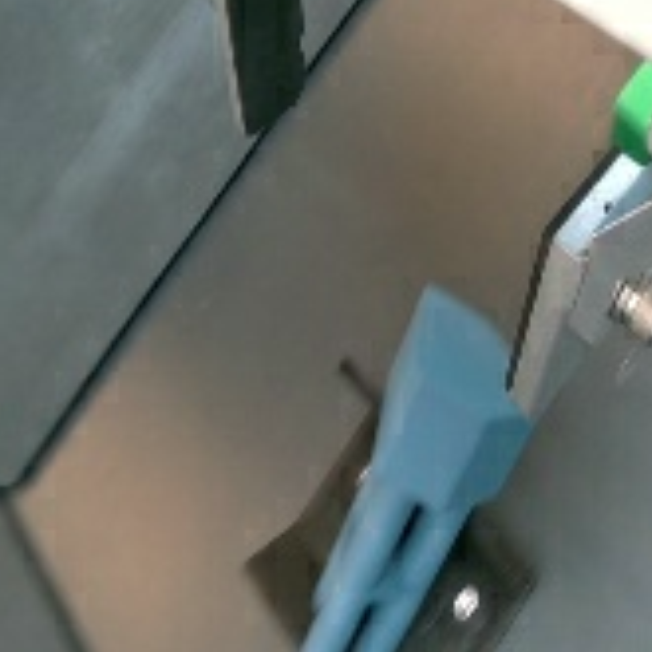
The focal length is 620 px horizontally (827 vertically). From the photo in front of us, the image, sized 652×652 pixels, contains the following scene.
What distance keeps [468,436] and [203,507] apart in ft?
0.730

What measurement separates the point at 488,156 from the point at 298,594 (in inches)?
9.19

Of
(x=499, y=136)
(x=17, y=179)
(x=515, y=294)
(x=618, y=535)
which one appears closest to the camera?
(x=618, y=535)

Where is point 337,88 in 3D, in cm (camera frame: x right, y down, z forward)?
(0.9, -12.7, 44.2)

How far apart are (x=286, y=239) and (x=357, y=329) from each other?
0.243 feet

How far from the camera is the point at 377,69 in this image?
0.434m

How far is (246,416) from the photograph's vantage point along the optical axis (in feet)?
1.335

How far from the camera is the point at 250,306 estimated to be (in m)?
0.425

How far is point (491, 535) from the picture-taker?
0.286 meters

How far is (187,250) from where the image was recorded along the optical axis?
453 mm

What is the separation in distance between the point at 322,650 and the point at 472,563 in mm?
91

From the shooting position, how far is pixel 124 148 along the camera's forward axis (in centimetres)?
42.9

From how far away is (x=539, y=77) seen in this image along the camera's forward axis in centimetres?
39.3

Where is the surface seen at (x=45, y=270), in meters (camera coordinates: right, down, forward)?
(-0.191, -0.028, 0.431)

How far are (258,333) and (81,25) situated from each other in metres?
0.190

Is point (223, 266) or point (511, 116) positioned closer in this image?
point (511, 116)

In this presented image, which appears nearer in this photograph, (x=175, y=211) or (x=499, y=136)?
(x=499, y=136)

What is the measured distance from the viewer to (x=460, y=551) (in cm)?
33.6

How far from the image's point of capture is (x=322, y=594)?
32.7cm

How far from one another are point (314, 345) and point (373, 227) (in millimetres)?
71

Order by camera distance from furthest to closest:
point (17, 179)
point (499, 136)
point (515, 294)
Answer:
1. point (17, 179)
2. point (499, 136)
3. point (515, 294)

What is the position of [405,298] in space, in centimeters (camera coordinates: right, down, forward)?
(5.0, -1.3, 38.9)

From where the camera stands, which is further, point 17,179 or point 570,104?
point 17,179
